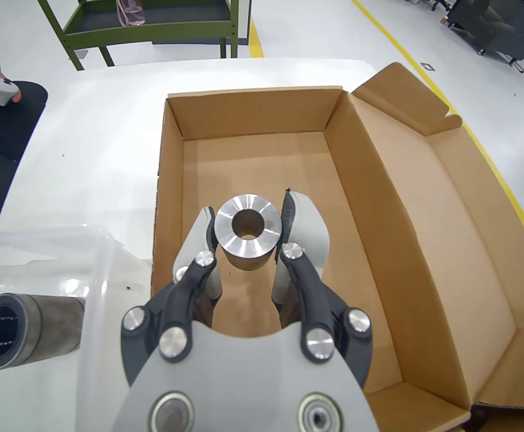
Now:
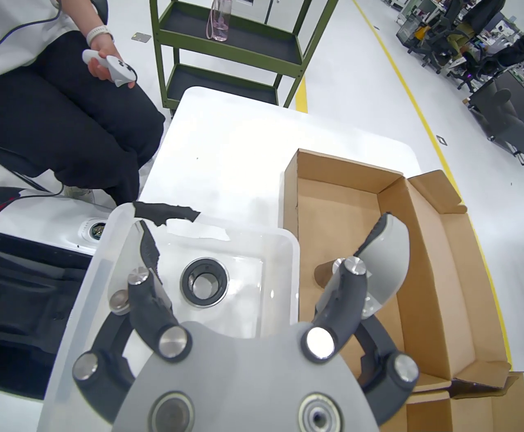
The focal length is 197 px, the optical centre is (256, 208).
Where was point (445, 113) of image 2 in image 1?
[425, 39]
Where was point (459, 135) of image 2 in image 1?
[445, 57]
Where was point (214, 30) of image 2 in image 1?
[128, 15]
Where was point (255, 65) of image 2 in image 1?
[181, 37]
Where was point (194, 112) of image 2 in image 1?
[65, 101]
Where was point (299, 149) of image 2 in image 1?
[168, 96]
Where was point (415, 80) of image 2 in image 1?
[383, 12]
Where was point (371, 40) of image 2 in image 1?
out of view
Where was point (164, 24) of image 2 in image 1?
[74, 29]
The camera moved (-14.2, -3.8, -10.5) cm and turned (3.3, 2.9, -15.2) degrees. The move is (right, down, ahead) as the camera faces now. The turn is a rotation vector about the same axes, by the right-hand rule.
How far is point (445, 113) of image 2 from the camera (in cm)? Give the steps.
Same point in image 1: (425, 39)
Lens distortion: too large to triangulate
Depth by eye ≈ 198.2 cm
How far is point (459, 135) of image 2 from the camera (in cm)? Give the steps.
Same point in image 1: (445, 57)
Lens distortion: too large to triangulate
Depth by eye ≈ 184.7 cm
